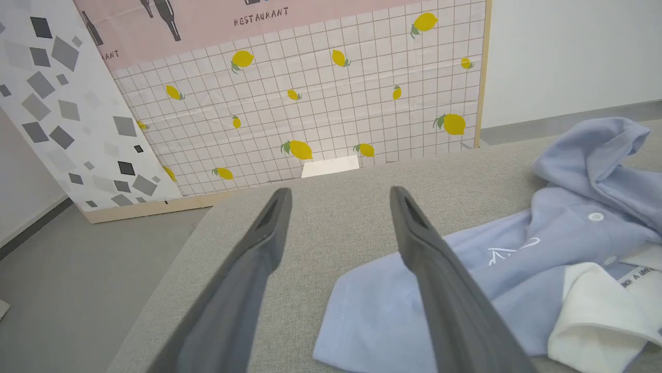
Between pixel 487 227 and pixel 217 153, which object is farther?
pixel 217 153

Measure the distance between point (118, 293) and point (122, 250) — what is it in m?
0.256

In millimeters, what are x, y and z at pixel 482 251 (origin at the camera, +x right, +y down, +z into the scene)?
(154, 75, 251)

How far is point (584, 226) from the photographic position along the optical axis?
227mm

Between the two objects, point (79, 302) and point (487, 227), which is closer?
point (487, 227)

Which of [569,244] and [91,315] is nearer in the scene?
[569,244]

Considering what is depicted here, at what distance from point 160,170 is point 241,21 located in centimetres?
68.7

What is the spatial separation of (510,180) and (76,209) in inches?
82.86

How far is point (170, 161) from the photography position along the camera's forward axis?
102.2 cm

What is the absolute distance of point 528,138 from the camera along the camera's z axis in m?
1.160

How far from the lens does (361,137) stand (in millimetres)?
967

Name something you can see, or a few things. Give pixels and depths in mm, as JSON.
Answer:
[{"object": "garment", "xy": [497, 275], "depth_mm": 215}]

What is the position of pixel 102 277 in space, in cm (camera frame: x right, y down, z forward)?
(-86.8, 38.5, 91.8)

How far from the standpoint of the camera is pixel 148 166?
1030mm

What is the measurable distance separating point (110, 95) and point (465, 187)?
1.151m

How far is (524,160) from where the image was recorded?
1.298 ft

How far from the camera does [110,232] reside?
1.163m

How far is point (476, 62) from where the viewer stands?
82.7 centimetres
